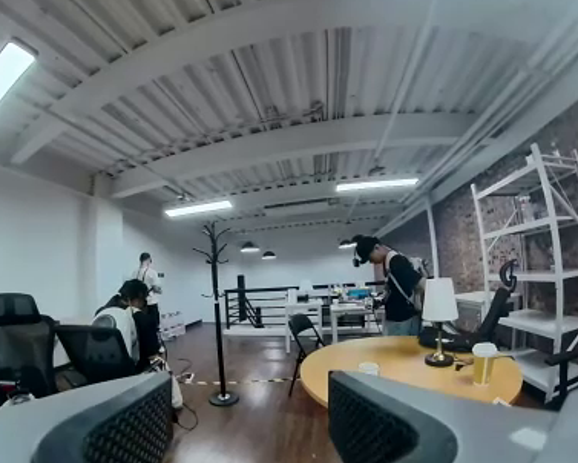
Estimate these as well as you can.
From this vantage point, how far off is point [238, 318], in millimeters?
roughly 4526 millimeters
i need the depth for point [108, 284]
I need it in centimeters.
roughly 266.4 centimeters
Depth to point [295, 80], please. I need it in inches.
roughly 78.8 inches
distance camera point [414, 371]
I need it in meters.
roughly 0.808 meters
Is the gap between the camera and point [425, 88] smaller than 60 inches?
no
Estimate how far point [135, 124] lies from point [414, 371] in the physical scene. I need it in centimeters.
roughly 307.6 centimeters
